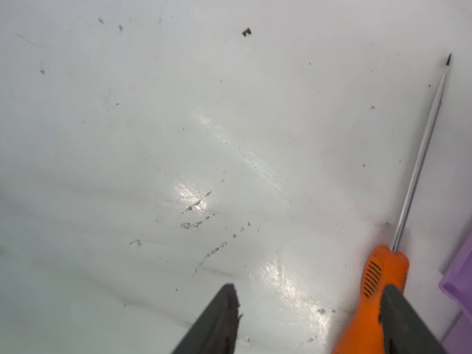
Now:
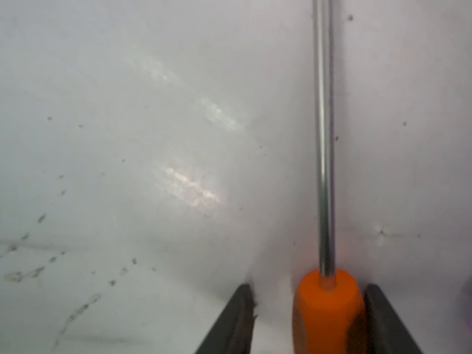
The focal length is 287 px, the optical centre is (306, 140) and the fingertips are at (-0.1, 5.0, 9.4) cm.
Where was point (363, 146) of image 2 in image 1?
[377, 171]
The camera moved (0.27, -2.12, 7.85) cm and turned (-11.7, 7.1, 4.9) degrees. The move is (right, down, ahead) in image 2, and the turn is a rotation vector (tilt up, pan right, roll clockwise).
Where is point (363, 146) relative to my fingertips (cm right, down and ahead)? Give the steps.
Match in image 1: (377, 171)
Lens distortion: small, but non-square pixels can throw off triangulation
Estimated depth ≈ 8.4 cm
Right of the camera = (x − centre x) × depth ÷ focal length = (363 − 306) × 8.4 ÷ 287 = 1.7 cm
Down from the camera = (y − centre y) × depth ÷ focal length = (146 − 140) × 8.4 ÷ 287 = 0.2 cm
Offset = (right, down, depth) − fingertips = (1.7, 0.2, 8.4) − (-0.1, 5.0, 9.4) = (1.8, -4.8, -1.0) cm
If I closed now, would that point be between the fingertips? no
